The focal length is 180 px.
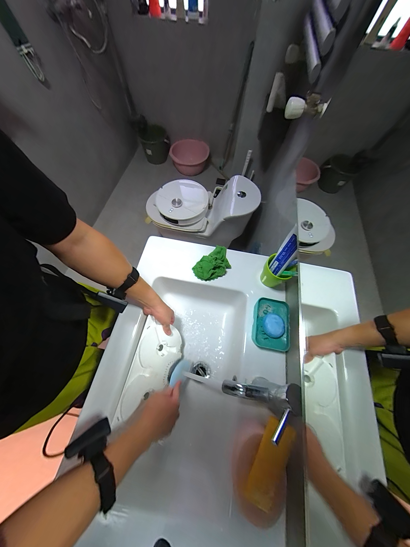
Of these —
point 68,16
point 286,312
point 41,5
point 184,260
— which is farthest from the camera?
point 68,16

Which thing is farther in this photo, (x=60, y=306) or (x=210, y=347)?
(x=210, y=347)

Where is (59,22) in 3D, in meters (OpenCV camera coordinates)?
(-0.744, -1.283, 0.917)

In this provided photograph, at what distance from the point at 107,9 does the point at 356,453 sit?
2469 millimetres

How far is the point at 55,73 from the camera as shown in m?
1.010

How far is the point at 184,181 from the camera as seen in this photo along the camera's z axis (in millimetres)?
2106

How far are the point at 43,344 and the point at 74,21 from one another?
5.481 ft

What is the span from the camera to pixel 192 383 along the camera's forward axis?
22.59 inches

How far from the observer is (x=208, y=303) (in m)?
0.657

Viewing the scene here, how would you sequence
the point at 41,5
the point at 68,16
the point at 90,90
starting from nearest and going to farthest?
the point at 41,5
the point at 68,16
the point at 90,90

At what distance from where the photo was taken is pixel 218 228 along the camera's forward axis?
119.3 centimetres

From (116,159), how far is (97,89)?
408 mm

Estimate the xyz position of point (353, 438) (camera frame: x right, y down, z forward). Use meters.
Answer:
(0.403, 0.447, 0.487)

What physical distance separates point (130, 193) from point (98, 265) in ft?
5.635

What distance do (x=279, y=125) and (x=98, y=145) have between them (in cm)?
131.1

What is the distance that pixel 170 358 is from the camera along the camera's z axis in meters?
0.548

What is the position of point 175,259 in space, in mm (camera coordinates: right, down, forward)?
(-99, -46, 606)

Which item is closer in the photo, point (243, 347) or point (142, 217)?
point (243, 347)

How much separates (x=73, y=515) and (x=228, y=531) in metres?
0.322

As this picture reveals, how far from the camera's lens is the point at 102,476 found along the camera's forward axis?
0.938 feet

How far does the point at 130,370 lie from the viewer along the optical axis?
47.9cm

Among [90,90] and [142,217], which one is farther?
[142,217]

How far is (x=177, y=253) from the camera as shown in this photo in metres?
0.615
